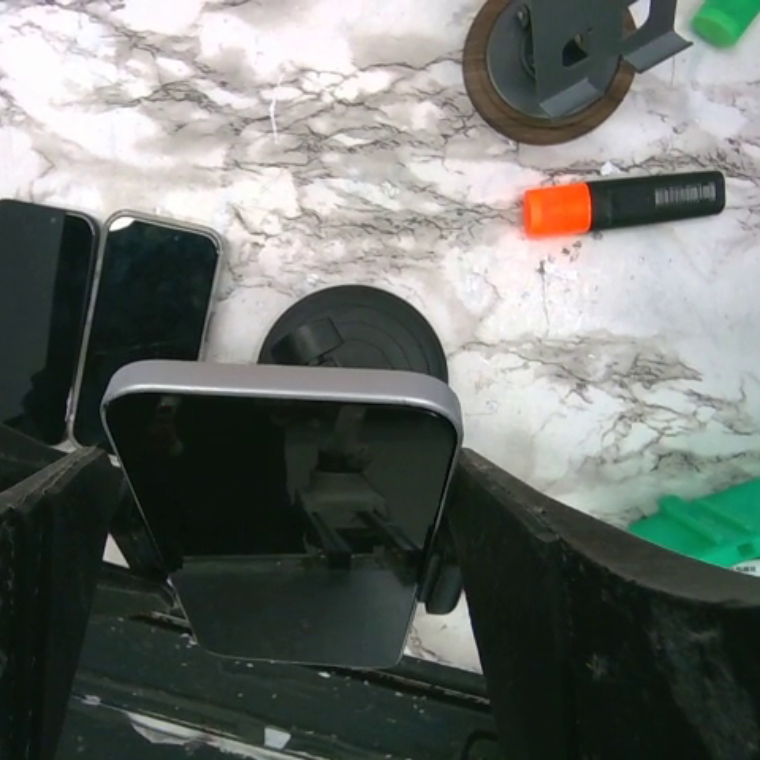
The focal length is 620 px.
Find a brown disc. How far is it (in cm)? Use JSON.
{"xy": [532, 130], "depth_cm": 34.6}
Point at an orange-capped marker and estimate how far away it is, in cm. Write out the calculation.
Location: (564, 209)
Opposite edges: (525, 215), (724, 191)
Apparent size = sqrt((724 - 525)**2 + (215 - 191)**2) = 200 px
True size ~ 10.8 cm
Depth = focal length * true size / apparent size = 620 * 10.8 / 200 = 33.5 cm
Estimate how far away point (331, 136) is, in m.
0.363
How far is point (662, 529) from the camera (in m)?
0.338
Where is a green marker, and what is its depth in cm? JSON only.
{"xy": [722, 30], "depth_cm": 32.5}
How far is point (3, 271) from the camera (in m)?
0.379
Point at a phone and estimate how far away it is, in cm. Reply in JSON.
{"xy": [38, 252], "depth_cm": 37.5}
